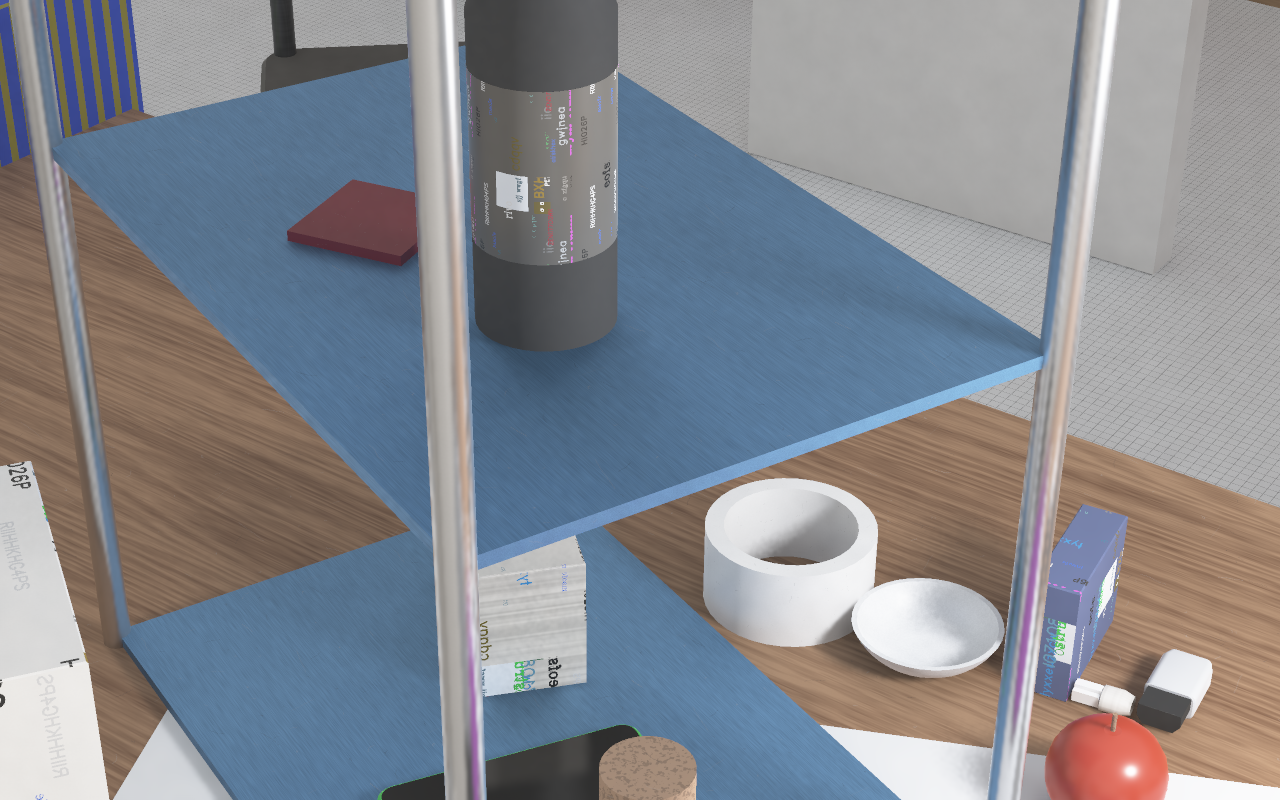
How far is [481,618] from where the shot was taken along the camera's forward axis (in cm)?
116.5

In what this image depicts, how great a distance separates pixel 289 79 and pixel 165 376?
134.8 cm

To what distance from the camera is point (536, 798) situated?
3.652ft

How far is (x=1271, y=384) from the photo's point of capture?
3060mm

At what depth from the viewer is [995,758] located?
40.55 inches

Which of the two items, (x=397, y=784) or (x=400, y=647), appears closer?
(x=397, y=784)

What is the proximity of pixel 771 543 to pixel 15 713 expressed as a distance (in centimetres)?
51.9

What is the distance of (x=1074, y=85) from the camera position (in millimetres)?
855

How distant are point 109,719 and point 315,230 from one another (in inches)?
13.31

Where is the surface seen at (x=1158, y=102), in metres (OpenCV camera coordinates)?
(0.740, -0.425, 3.193)

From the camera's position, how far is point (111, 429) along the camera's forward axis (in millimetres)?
1431

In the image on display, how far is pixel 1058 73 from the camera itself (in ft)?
10.724

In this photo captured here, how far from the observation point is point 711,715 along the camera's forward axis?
3.877ft

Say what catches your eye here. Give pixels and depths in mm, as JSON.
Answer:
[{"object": "plug", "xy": [1103, 697], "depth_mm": 1191}, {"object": "bowl", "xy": [927, 627], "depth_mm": 1253}]

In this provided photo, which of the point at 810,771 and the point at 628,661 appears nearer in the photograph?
the point at 810,771

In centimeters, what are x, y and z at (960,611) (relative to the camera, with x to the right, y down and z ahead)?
(18.0, 11.9, 125.4)

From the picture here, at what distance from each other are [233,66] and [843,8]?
1.162 metres

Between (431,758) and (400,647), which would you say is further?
(400,647)
